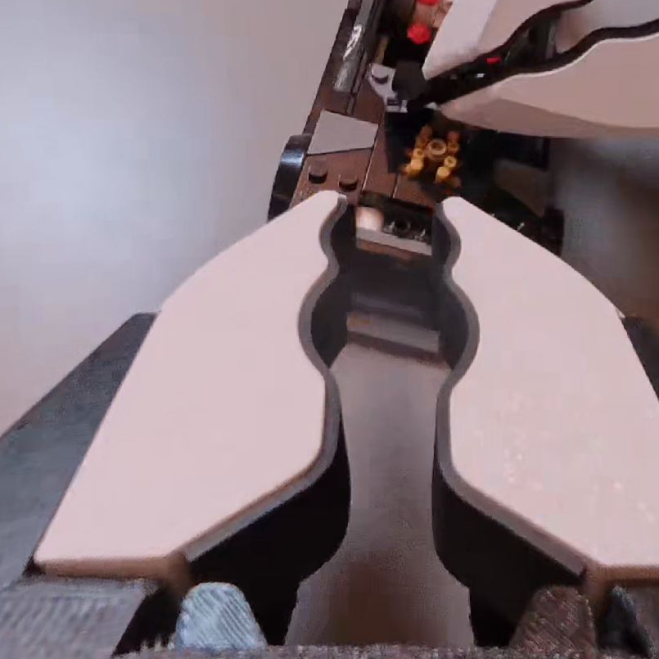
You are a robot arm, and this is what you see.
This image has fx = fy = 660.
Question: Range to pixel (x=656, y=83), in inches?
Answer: About 5.3 inches.

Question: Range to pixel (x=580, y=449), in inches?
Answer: About 2.9 inches.

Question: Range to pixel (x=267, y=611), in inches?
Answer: About 6.1 inches.

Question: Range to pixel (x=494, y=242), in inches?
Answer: About 4.2 inches.

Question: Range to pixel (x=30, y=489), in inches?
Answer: About 2.9 inches.

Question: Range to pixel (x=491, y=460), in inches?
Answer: About 2.9 inches.

